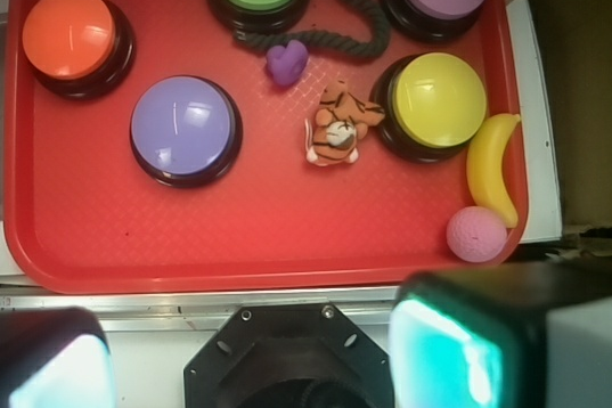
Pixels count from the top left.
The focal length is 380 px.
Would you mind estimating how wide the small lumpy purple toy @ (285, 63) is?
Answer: 32 millimeters.
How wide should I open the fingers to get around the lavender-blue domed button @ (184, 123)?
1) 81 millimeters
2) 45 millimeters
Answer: 1) 81 millimeters
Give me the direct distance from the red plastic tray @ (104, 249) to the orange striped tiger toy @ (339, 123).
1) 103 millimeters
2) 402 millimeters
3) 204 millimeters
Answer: 3) 204 millimeters
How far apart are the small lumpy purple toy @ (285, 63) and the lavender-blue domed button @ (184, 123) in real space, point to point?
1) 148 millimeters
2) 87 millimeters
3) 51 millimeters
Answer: 2) 87 millimeters
